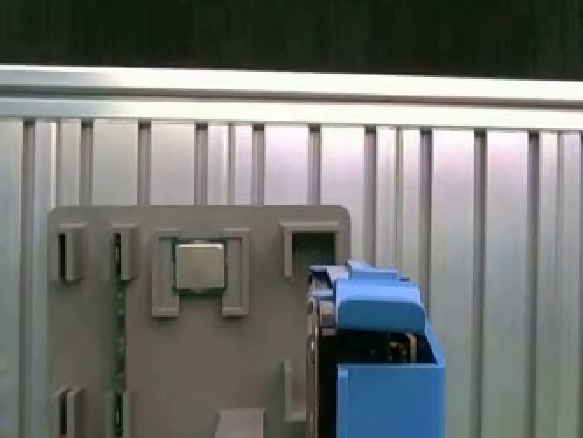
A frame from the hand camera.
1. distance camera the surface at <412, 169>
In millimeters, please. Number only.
492
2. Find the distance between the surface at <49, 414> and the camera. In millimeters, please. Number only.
454
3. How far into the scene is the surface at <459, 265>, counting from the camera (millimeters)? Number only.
492
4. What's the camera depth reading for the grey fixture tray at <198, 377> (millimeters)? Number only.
476
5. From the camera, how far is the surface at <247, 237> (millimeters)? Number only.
472
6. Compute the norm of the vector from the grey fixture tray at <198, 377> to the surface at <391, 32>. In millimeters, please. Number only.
999
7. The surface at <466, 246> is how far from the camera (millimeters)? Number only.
493
